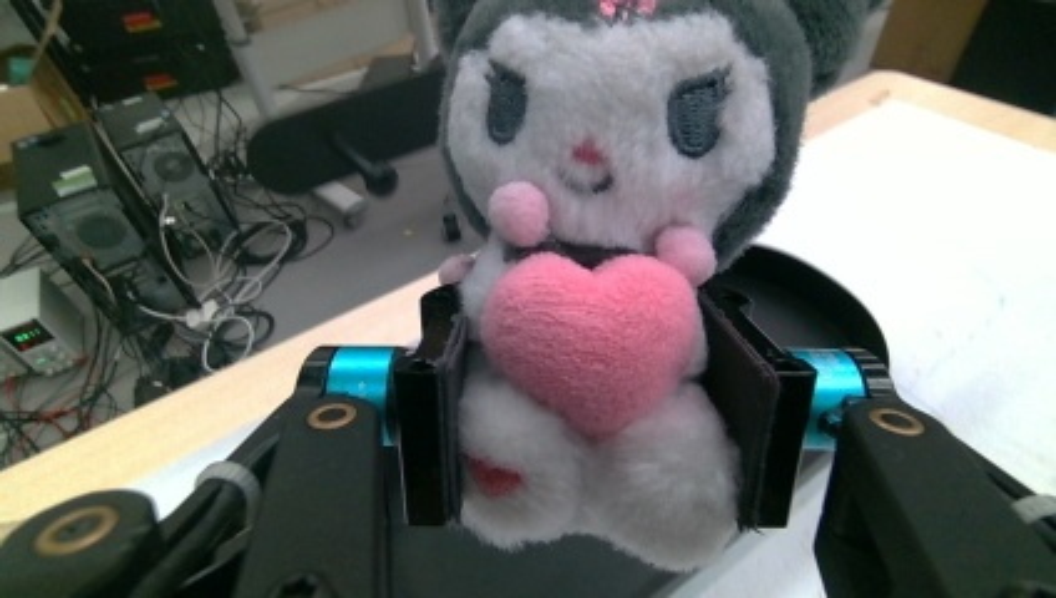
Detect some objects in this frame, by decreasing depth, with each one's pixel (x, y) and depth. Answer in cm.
- cardboard box: [46, 103], 169.1 cm
- black round tray: [790, 300], 34.6 cm

